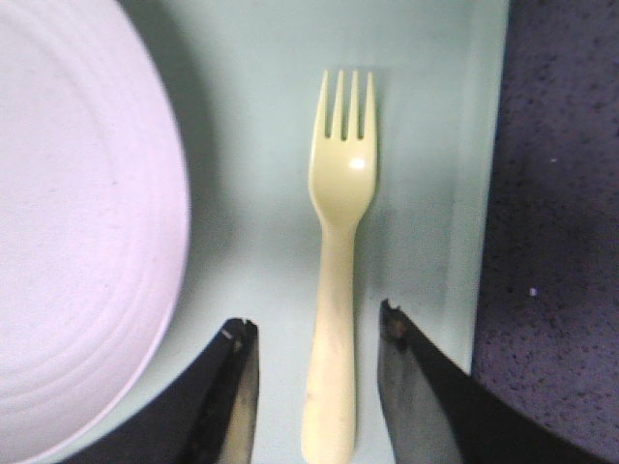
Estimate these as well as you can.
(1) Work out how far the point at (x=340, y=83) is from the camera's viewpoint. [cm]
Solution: The camera is 18.2 centimetres from the point at (x=340, y=83).
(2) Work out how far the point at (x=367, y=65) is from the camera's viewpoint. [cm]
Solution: The camera is 18.0 centimetres from the point at (x=367, y=65).
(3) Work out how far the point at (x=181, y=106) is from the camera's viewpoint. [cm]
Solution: The camera is 18.8 centimetres from the point at (x=181, y=106).
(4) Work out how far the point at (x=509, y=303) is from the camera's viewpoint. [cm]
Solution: The camera is 19.1 centimetres from the point at (x=509, y=303).
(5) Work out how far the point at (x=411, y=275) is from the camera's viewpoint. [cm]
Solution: The camera is 19.0 centimetres from the point at (x=411, y=275).
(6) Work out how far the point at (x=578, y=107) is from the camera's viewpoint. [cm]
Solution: The camera is 17.9 centimetres from the point at (x=578, y=107).
